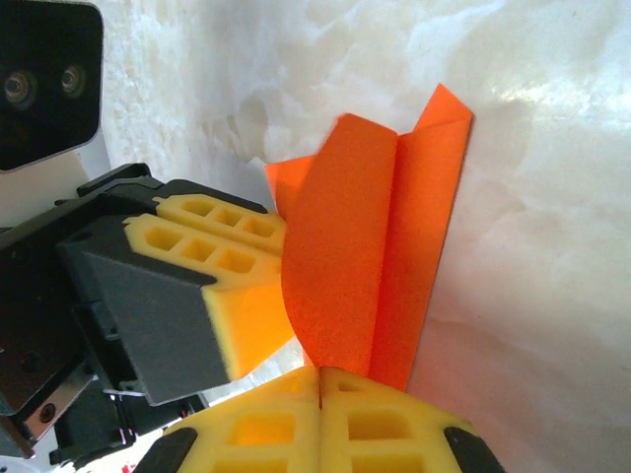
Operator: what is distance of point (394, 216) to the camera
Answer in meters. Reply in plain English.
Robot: Measured from the camera, point (394, 216) is 0.097 meters away.
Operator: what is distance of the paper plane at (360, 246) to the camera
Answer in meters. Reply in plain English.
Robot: Measured from the camera, the paper plane at (360, 246) is 0.094 meters away.
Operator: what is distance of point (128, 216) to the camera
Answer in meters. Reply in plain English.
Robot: Measured from the camera, point (128, 216) is 0.123 meters away.
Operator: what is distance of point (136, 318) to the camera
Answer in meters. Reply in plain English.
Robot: Measured from the camera, point (136, 318) is 0.111 meters away.
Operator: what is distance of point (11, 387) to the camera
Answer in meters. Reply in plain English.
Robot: Measured from the camera, point (11, 387) is 0.103 meters away.
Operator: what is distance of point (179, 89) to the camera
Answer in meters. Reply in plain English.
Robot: Measured from the camera, point (179, 89) is 0.218 meters away.
